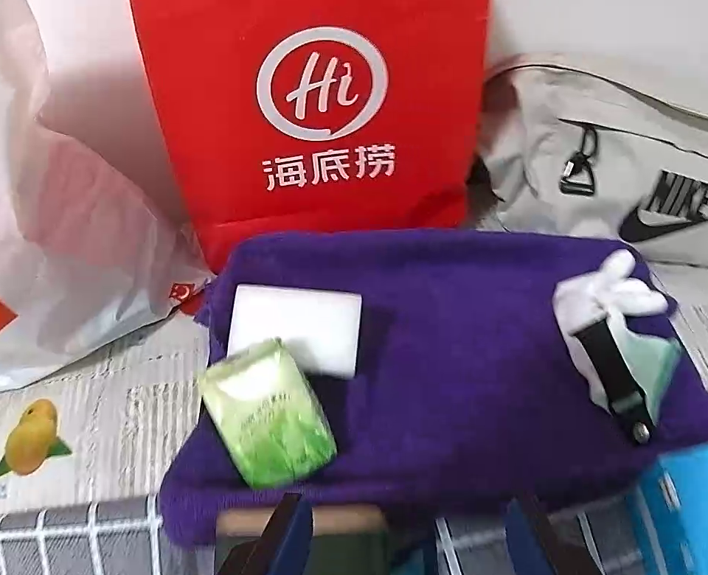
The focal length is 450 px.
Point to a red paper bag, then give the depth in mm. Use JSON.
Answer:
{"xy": [321, 76], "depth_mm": 279}

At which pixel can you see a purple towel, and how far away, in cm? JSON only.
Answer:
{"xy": [454, 385], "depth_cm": 28.8}

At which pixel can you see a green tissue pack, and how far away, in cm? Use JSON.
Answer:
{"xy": [270, 422], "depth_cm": 23.6}

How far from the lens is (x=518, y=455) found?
0.25 meters

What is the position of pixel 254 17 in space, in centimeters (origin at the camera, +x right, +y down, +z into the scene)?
(-6.6, -17.3, 24.4)

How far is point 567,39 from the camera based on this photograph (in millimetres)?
400

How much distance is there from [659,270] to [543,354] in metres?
0.20

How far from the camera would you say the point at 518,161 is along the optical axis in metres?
0.37

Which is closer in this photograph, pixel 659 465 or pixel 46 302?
pixel 659 465

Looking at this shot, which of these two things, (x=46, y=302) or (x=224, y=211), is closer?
(x=46, y=302)

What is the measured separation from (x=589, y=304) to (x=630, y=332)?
37 mm

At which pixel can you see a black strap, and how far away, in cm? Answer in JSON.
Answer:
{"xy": [610, 366], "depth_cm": 26.8}

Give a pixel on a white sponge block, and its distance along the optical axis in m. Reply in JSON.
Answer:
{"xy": [299, 326], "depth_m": 0.275}

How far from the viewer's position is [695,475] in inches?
6.91

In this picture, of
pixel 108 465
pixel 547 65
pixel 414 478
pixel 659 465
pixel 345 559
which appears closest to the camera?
pixel 345 559

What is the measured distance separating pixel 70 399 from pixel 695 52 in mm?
767

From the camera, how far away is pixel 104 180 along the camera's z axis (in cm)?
28.6

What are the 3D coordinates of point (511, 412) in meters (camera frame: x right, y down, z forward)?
(0.101, 0.078, 0.270)

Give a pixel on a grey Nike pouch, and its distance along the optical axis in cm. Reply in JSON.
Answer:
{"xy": [631, 172], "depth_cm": 33.3}

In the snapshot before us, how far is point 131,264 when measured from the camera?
313mm

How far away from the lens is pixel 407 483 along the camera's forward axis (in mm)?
207

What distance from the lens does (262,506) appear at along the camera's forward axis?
185mm

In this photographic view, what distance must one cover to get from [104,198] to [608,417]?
0.38 metres
